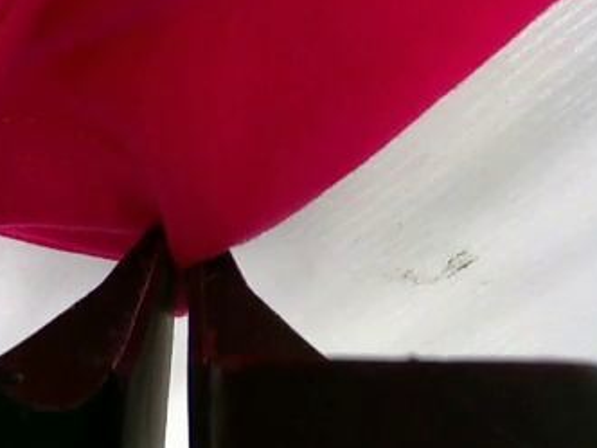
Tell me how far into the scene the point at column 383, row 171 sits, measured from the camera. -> Depth: 0.146 meters.
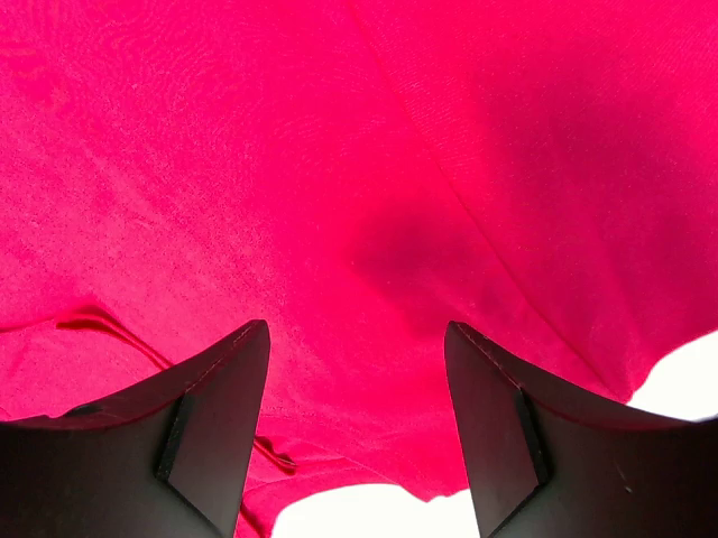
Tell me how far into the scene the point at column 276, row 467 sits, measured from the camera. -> Depth: 0.267 meters.
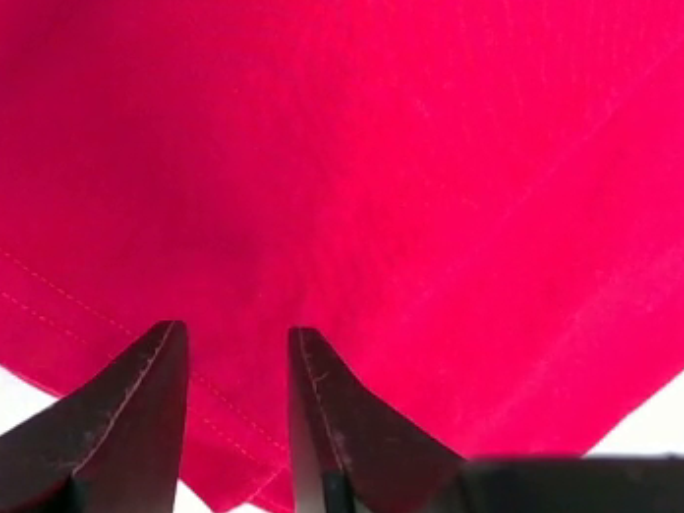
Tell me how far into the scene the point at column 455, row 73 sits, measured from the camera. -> Depth: 0.164 meters.
